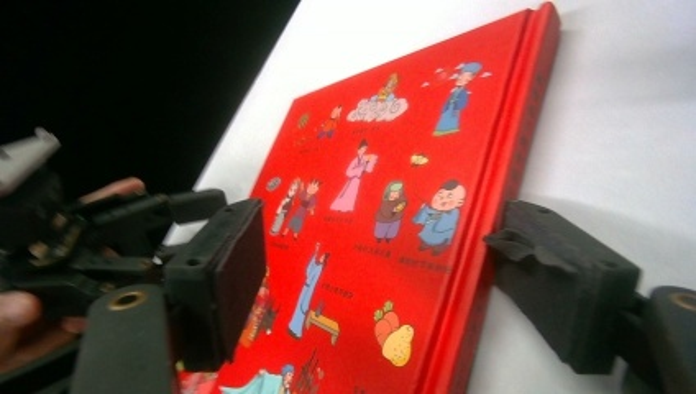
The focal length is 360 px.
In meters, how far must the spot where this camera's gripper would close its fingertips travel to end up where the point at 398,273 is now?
0.021

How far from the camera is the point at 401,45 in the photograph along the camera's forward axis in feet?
0.692

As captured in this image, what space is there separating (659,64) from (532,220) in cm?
7.1

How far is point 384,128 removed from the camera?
160mm

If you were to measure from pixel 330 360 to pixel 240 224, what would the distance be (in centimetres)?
6.4

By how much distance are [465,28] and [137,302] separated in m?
0.180

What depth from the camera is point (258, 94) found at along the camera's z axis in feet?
1.192

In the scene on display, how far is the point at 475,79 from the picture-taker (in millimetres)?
133

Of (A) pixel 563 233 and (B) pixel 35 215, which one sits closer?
(A) pixel 563 233

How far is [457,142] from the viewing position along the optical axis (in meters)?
0.126

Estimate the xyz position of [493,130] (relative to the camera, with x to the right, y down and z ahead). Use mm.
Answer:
(48, -22, 117)

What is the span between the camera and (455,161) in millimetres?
122

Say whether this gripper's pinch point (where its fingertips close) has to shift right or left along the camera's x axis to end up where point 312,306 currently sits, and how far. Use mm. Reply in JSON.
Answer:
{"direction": "left", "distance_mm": 22}

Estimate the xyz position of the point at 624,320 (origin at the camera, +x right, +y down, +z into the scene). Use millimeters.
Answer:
(47, 21, 60)

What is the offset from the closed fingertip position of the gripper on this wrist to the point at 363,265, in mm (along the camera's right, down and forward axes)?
(-3, 18, 18)

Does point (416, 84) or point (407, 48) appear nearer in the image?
point (416, 84)

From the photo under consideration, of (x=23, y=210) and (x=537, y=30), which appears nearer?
(x=537, y=30)

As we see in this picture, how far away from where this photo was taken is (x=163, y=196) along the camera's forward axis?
0.848 ft

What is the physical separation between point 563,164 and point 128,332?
119 millimetres

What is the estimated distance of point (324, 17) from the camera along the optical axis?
33.2cm

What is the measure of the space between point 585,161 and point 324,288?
0.098 meters

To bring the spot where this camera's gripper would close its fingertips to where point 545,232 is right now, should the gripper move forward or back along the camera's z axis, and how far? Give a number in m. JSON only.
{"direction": "back", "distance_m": 0.038}

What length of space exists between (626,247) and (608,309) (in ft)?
0.122

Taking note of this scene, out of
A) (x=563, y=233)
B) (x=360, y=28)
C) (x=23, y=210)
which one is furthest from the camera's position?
(x=360, y=28)

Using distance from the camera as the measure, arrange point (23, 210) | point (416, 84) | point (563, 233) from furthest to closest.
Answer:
point (23, 210) → point (416, 84) → point (563, 233)

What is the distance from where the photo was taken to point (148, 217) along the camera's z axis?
0.252 meters

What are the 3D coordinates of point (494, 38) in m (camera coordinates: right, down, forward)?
(0.056, -0.060, 0.135)
